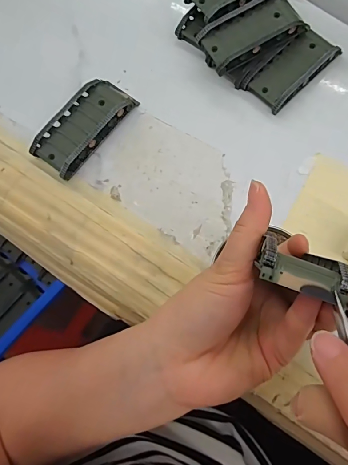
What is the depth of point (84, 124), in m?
0.31
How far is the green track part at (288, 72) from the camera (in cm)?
33.5
